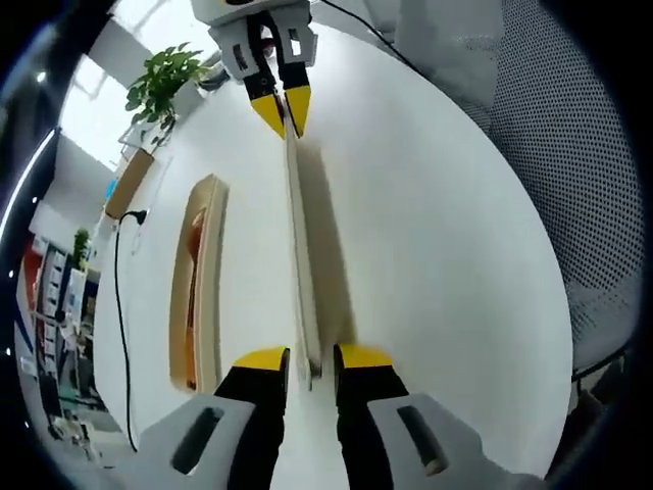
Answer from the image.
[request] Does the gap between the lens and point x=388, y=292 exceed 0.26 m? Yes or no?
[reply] no
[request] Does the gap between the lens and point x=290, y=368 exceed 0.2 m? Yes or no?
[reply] no
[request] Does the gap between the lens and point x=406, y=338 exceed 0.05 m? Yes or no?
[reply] yes
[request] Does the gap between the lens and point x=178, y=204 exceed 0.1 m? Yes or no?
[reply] yes
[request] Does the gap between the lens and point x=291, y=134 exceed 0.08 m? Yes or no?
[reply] yes
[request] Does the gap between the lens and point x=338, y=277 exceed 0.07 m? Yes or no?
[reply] yes
